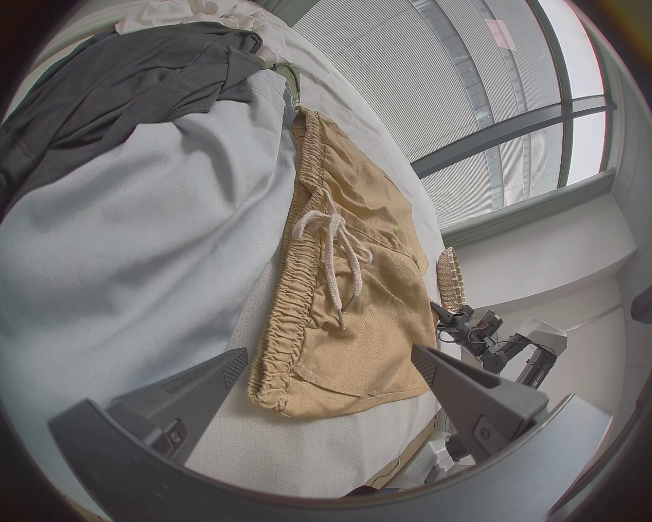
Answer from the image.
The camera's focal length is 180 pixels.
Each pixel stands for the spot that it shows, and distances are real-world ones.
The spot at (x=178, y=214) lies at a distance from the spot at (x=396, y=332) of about 29 centimetres.
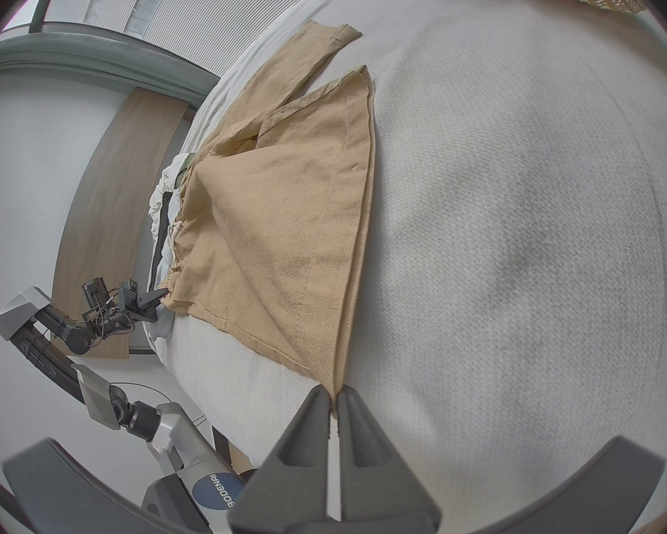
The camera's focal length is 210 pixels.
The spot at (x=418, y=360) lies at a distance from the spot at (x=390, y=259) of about 5 centimetres.
